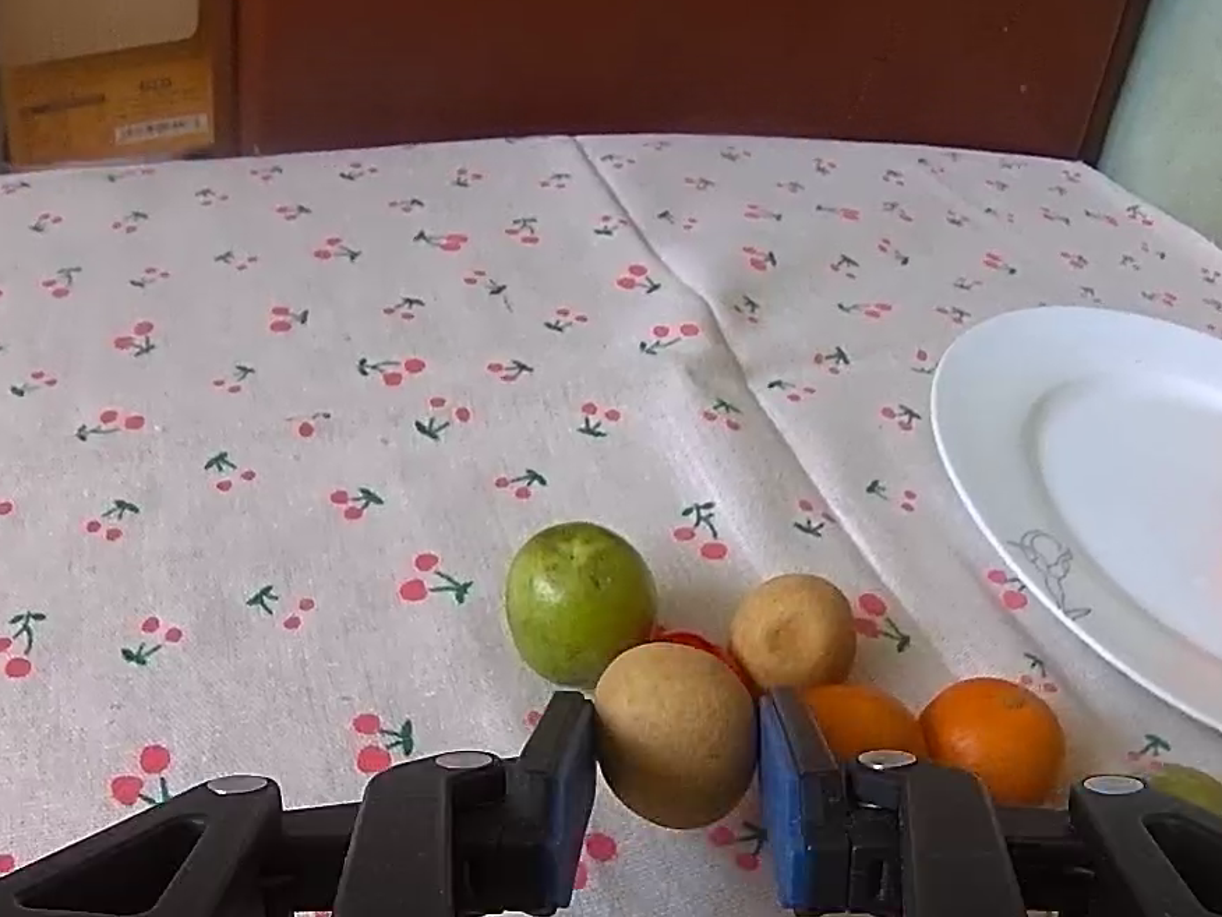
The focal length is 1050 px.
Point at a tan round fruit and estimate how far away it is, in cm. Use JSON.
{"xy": [788, 630], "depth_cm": 19.5}
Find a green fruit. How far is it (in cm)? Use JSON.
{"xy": [579, 585], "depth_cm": 18.5}
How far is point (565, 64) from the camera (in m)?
0.415
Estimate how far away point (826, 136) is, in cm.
47.3
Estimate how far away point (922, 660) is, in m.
0.220
